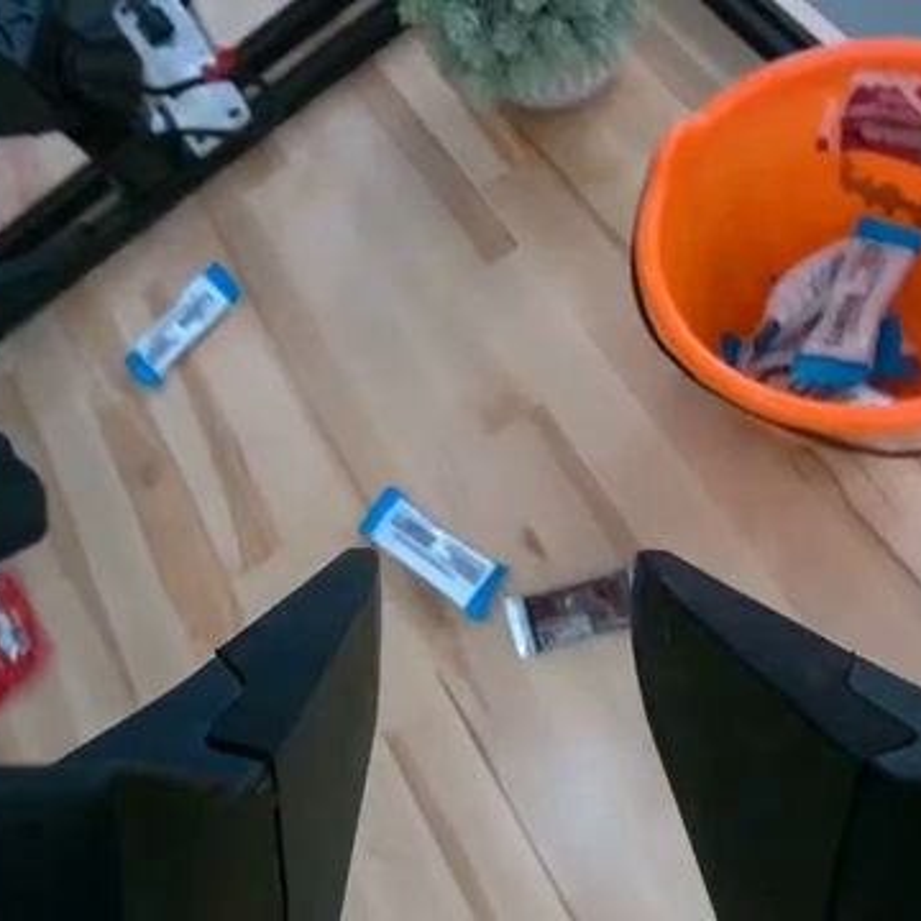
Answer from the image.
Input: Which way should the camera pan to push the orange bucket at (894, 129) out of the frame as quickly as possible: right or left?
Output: Left.
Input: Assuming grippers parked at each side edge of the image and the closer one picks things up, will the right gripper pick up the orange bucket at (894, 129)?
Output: Yes.
